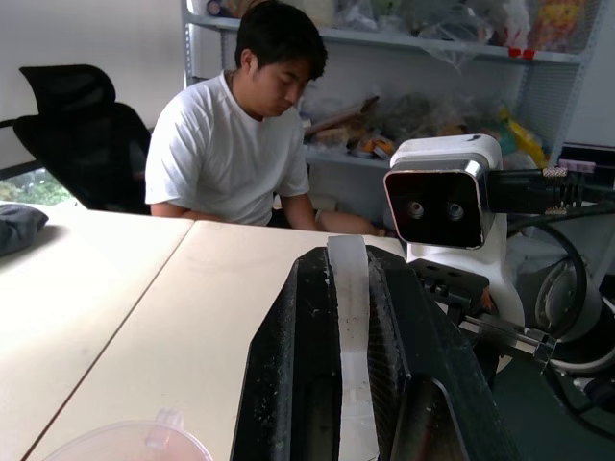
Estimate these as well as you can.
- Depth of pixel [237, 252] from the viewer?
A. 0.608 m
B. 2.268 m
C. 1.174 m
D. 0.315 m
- A
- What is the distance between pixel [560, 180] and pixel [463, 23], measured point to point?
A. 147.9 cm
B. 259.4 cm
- A
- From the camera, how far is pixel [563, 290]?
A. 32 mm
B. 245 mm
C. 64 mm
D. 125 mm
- B
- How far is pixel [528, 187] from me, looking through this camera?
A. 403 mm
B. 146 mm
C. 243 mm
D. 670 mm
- B
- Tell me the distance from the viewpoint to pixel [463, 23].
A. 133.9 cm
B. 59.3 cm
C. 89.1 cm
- A
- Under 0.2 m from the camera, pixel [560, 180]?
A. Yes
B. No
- A
